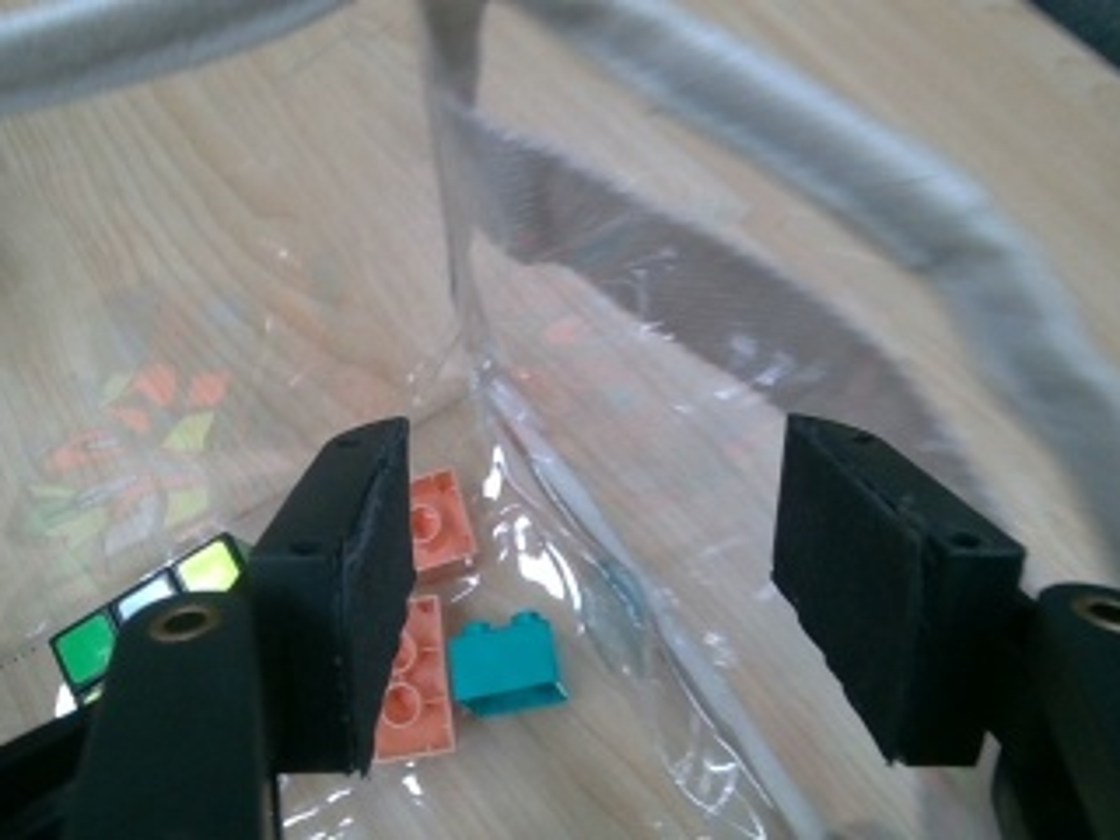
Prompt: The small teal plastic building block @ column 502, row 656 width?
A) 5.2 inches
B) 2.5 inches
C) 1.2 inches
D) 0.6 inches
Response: C)

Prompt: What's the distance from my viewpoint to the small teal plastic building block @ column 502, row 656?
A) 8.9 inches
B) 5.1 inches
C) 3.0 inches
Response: A)

